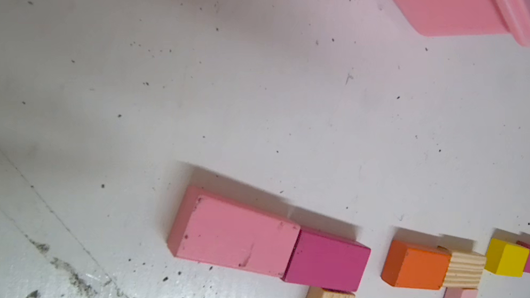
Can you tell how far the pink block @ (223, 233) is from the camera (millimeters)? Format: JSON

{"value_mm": 165}

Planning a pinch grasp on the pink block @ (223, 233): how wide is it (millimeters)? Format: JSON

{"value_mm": 28}

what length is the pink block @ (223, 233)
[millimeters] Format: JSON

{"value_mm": 61}

